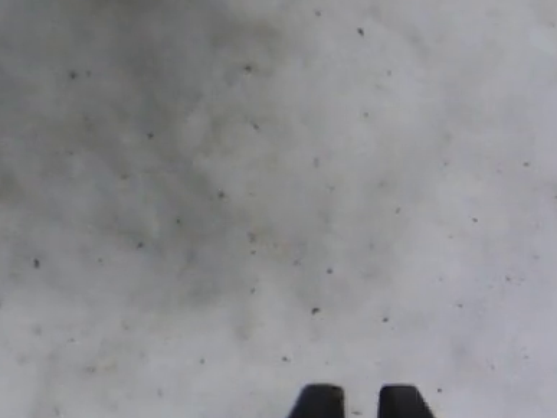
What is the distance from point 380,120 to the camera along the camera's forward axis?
0.519ft

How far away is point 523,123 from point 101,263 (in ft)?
0.329

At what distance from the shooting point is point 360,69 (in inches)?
6.11

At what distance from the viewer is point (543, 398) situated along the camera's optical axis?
0.589 feet

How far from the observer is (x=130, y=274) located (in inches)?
6.26

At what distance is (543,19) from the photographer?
0.158 metres

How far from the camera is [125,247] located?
0.157m

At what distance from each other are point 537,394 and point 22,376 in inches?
4.91

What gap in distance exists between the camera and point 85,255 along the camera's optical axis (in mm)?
157

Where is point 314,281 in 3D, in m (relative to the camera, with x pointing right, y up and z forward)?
(0.008, -0.017, 0.165)

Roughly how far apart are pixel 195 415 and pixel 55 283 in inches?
1.74

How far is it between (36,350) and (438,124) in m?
0.102

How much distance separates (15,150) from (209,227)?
0.041 m

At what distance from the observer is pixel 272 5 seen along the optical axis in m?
0.149

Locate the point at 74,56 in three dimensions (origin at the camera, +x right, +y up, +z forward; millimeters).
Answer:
(-40, 30, 147)

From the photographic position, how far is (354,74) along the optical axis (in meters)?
0.155

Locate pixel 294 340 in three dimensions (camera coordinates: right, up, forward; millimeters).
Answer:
(4, -31, 167)

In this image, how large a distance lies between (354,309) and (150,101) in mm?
66
